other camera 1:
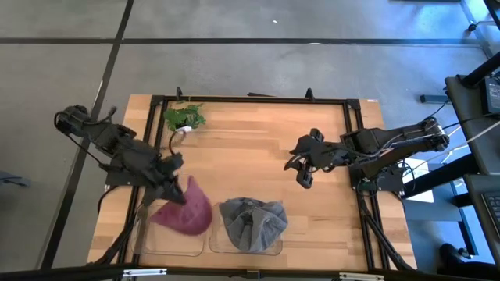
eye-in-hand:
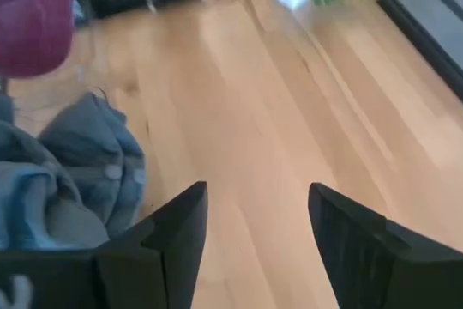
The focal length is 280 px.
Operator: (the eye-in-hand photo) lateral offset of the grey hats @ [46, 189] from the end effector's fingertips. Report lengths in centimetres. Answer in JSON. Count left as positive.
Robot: {"left_cm": 16.1}
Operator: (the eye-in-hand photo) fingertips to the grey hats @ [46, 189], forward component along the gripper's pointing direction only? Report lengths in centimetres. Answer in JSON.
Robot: {"answer_cm": 9.9}
